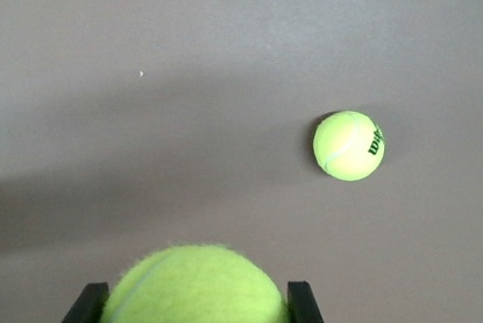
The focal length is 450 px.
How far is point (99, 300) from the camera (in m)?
0.143
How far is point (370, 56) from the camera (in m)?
0.463
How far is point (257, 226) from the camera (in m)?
0.491
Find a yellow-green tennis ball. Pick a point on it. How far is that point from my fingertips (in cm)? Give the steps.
Where the fingertips would meet: at (197, 300), depth ≈ 16.4 cm
Yellow-green tennis ball: at (347, 142), depth ≈ 41.8 cm
Ahead = object depth − fingertip depth = 41.8 − 16.4 = 25.4 cm
Right of the fingertips ≈ 12.2 cm
Down from the fingertips ≈ -5.3 cm
Straight-line distance = √(ahead² + right² + down²) = √(25.4² + 12.2² + (-5.3)²) = 28.7 cm
